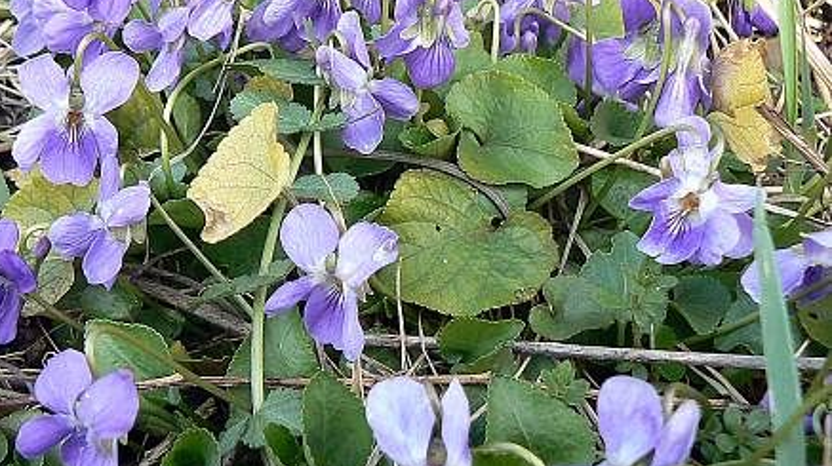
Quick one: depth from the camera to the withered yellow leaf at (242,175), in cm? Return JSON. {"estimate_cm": 26.6}
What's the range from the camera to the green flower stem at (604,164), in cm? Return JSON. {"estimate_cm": 27.0}
